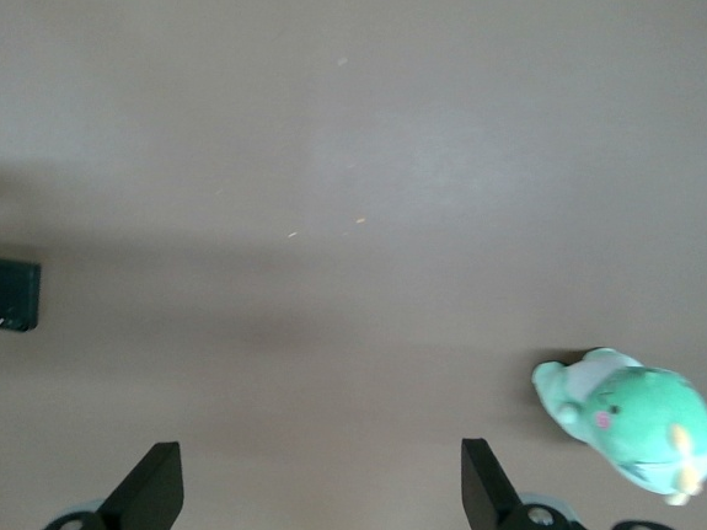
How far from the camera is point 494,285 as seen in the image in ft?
1.869

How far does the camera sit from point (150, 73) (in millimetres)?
541

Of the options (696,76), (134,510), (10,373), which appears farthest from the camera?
(10,373)

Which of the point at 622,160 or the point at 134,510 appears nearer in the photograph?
the point at 134,510

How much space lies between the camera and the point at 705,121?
21.33 inches

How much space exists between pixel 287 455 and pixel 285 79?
457 mm

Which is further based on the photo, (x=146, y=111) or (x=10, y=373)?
(x=10, y=373)

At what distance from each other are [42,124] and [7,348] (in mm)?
278

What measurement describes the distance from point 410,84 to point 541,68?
14.9cm

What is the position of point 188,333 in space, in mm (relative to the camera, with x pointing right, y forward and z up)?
(-202, 581, -85)

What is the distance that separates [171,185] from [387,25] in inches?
12.04

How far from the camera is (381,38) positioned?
21.01 inches

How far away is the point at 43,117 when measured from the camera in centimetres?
54.8

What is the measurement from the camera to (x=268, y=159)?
0.553 m

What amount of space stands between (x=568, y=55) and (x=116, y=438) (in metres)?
0.714

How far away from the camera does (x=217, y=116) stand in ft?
1.794

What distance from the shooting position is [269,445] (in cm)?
59.9

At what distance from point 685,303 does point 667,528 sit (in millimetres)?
582

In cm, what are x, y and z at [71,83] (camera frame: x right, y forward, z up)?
(-32.2, 54.3, 20.8)

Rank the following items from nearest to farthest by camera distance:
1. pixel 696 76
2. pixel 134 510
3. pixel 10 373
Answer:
pixel 134 510
pixel 696 76
pixel 10 373

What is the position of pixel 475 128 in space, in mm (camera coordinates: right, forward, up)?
(139, 546, 156)

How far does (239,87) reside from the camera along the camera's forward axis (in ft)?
1.779

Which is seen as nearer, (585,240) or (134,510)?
(134,510)
